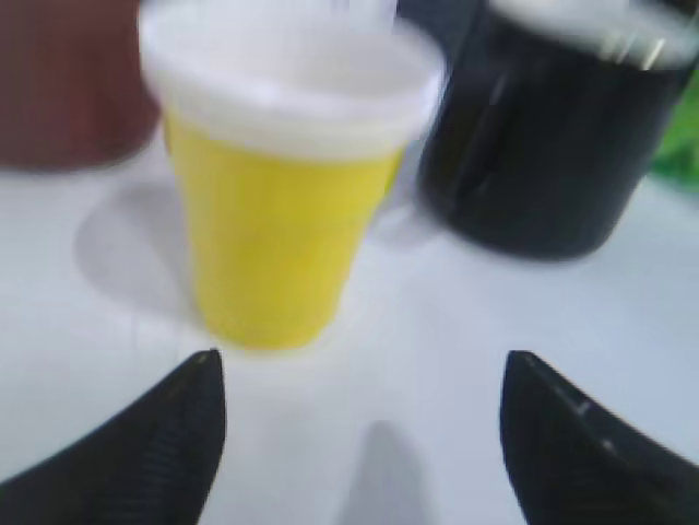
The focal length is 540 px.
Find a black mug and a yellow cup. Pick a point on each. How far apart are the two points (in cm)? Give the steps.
Black mug: at (546, 143), depth ~ 19.1 cm
Yellow cup: at (285, 230), depth ~ 13.2 cm
Gap across the image ~ 9.1 cm
Depth gap = 19.1 - 13.2 = 5.9 cm
Distance = sqrt(gap across the image**2 + depth gap**2) = sqrt(9.1**2 + 5.9**2) = 10.8 cm
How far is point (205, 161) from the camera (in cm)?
12.3
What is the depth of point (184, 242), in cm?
20.2
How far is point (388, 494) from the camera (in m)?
0.141
